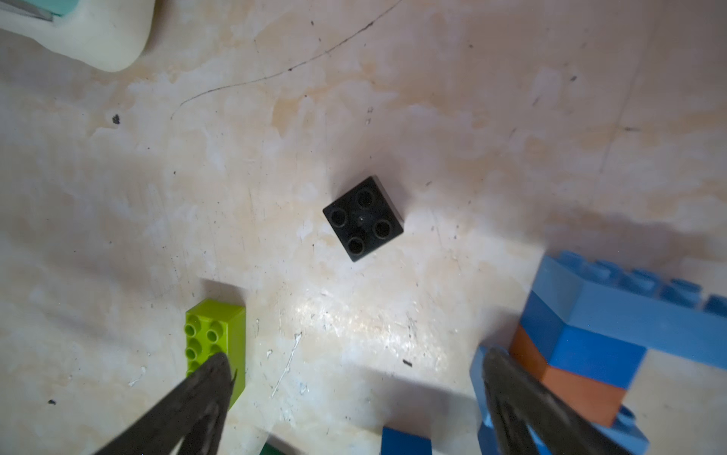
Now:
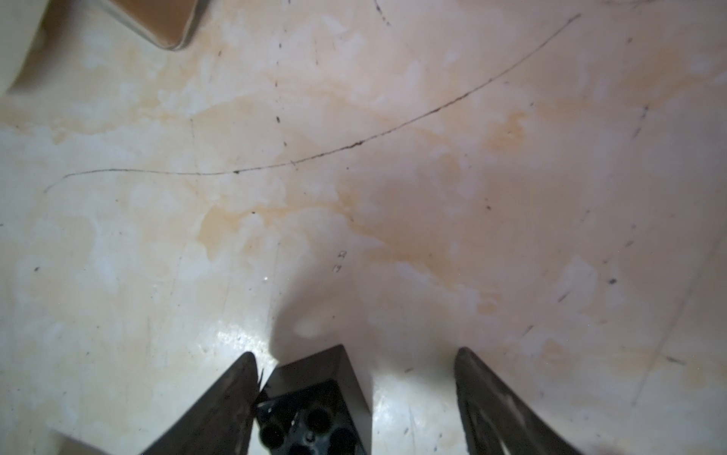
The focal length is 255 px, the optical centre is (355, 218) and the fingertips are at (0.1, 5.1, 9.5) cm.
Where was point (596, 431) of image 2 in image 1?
[573, 198]
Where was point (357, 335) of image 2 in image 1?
[387, 166]
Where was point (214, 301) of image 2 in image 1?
[289, 165]
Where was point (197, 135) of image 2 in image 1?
[260, 50]
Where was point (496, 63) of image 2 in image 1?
out of view
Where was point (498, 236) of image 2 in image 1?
[481, 66]
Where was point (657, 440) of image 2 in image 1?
[622, 194]
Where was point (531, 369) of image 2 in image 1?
[518, 162]
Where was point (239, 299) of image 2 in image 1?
[305, 160]
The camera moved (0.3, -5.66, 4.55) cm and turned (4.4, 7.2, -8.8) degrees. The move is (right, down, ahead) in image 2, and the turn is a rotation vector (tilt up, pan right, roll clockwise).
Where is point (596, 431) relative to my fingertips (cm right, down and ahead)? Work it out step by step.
Same point in image 1: (573, 198)
Lens distortion: small, but non-square pixels can throw off triangulation
Depth by eye ~ 9.4 cm
Right of the camera ~ 8.9 cm
Down from the camera ~ 7.3 cm
From the fingertips = (right, down, depth) - fingertips = (8.9, 7.3, 9.4) - (0.1, 5.1, 9.5) = (8.8, 2.2, -0.1) cm
Would closing now pinch that exact spot? no
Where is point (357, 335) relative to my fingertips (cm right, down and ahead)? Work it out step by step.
Same point in image 1: (387, 166)
Lens distortion: small, but non-square pixels can throw off triangulation
Depth by eye ~ 10.0 cm
Right of the camera ~ 0.1 cm
Down from the camera ~ 4.3 cm
From the fingertips = (right, down, depth) - fingertips = (0.1, 4.3, 10.0) - (0.1, 5.1, 9.5) = (0.0, -0.8, 0.5) cm
Would closing now pinch that exact spot? maybe
